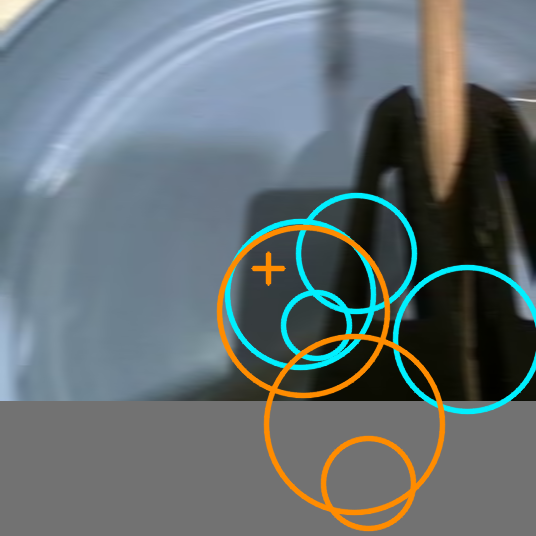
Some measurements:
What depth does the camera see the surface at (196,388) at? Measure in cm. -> Approximately 16.9 centimeters.
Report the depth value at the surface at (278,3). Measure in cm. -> Approximately 17.6 centimeters.
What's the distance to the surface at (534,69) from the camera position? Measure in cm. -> Approximately 16.3 centimeters.
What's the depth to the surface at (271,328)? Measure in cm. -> Approximately 17.0 centimeters.
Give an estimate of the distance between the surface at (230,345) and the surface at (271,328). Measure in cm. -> Approximately 1.0 centimeters.
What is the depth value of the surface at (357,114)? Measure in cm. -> Approximately 17.5 centimeters.
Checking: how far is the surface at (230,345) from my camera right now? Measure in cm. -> Approximately 17.1 centimeters.
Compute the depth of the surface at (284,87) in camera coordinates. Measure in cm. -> Approximately 17.7 centimeters.
